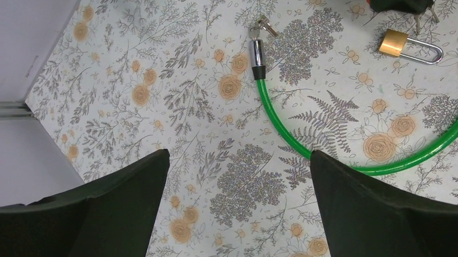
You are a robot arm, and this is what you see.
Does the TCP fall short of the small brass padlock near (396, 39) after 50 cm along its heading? no
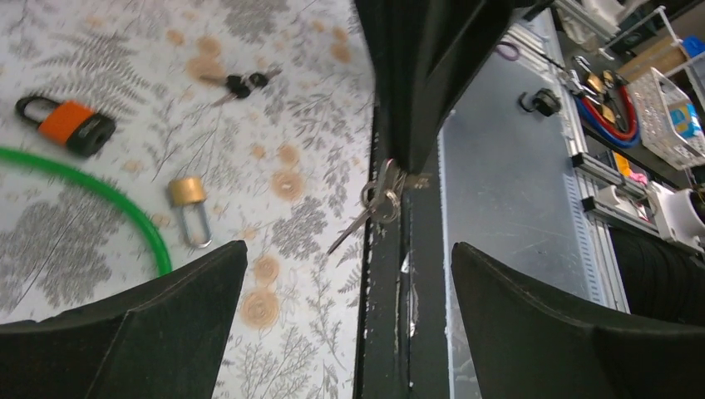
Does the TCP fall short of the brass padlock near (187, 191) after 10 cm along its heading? yes
